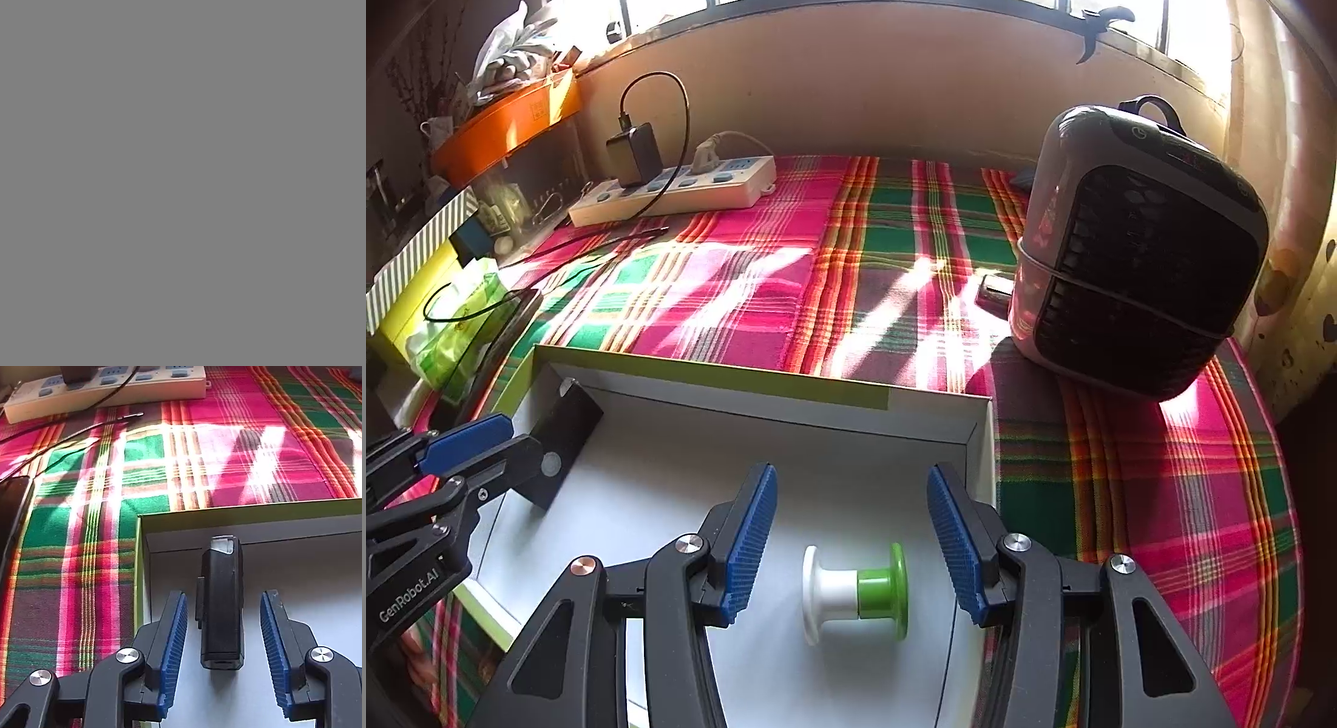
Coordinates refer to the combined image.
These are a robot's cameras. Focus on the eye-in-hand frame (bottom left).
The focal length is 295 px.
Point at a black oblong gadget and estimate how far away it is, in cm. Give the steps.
Pixel: (221, 605)
Opposite edges: (196, 603), (243, 602)
Size in pixels = √((243 − 196)² + (603 − 602)²) = 47 px
True size ≈ 2.2 cm
Distance = focal length × true size ÷ size in pixels = 295 × 2.2 ÷ 47 = 13.8 cm
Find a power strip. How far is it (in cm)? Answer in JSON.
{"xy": [109, 388], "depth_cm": 28.3}
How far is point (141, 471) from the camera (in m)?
0.226
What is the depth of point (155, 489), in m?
0.214
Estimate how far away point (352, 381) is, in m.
0.403
